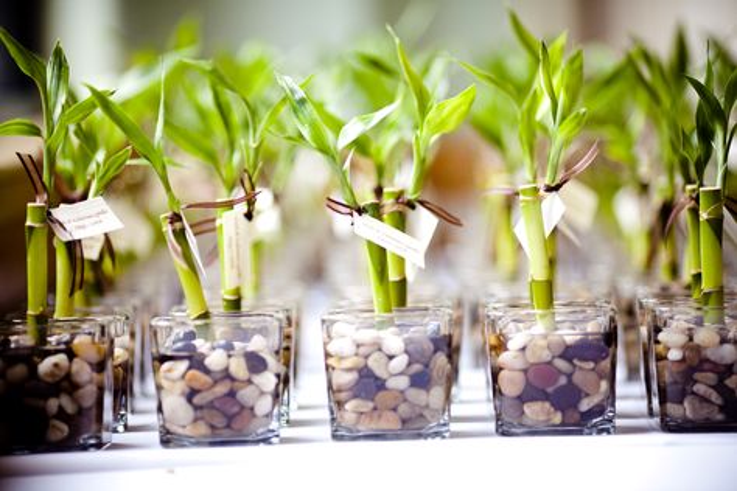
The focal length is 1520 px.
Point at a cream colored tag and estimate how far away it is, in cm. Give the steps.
Position in the image: (84, 219)
Opposite edges: (50, 224), (115, 216)
Size in the image = √((115 − 50)² + (224 − 216)²) = 65 px
Real size ≈ 3.6 cm
Depth = focal length × real size ÷ size in the image = 1520 × 3.6 ÷ 65 = 84.2 cm
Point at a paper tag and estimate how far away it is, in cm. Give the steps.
Position in the image: (230, 249)
Opposite edges: (229, 210), (232, 288)
Size in the image = √((232 − 229)² + (288 − 210)²) = 78 px
Real size ≈ 4.4 cm
Depth = focal length × real size ÷ size in the image = 1520 × 4.4 ÷ 78 = 85.7 cm
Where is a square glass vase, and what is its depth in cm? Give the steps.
Position in the image: (218, 378)
Opposite edges: (199, 445), (237, 313)
Size in the image = √((237 − 199)² + (445 − 313)²) = 137 px
Real size ≈ 7.2 cm
Depth = focal length × real size ÷ size in the image = 1520 × 7.2 ÷ 137 = 79.9 cm
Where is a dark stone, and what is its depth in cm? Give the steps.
Position in the image: (586, 351)
Opposite edges: (563, 351), (608, 350)
Size in the image = √((608 − 563)² + (351 − 350)²) = 45 px
Real size ≈ 2.4 cm
Depth = focal length × real size ÷ size in the image = 1520 × 2.4 ÷ 45 = 81.1 cm
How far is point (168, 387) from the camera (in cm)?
80.3
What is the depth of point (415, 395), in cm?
81.2
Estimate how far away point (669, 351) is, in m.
0.810
